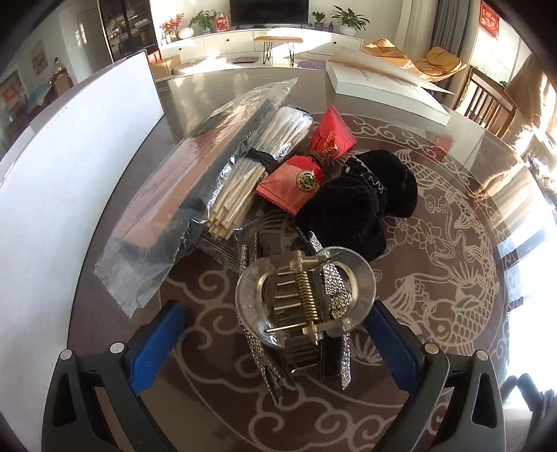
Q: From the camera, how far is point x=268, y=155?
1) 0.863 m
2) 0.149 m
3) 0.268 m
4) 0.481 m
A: 2)
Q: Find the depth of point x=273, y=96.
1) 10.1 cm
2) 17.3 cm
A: 2)
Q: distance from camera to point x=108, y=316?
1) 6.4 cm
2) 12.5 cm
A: 2)
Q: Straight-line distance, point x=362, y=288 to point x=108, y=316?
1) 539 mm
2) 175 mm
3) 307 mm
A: 2)
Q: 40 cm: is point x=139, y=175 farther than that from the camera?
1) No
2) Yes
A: 1)
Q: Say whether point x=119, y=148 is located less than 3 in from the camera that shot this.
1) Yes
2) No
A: 2)
